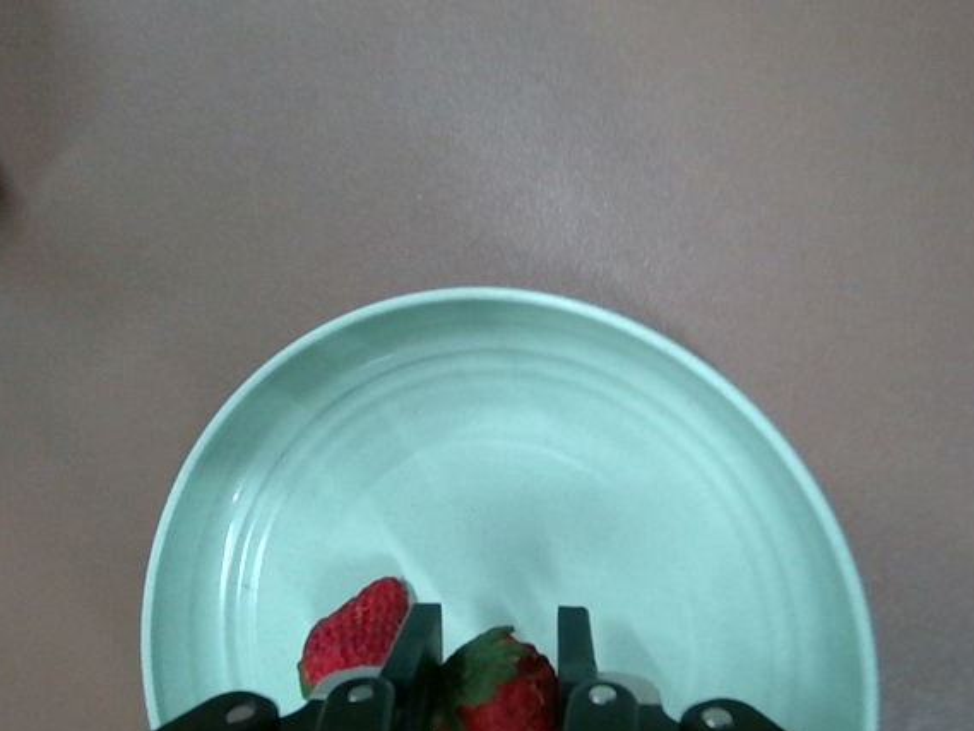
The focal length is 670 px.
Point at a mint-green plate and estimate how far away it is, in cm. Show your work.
Location: (521, 452)
Edges: (172, 494), (845, 549)
Size in pixels = √((845 − 172)² + (549 − 494)²) = 675 px
Actual size ≈ 18.2 cm
Depth = focal length × actual size ÷ size in pixels = 670 × 18.2 ÷ 675 = 18.1 cm
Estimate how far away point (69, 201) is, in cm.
23.0
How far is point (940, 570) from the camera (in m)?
0.174
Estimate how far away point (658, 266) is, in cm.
18.8
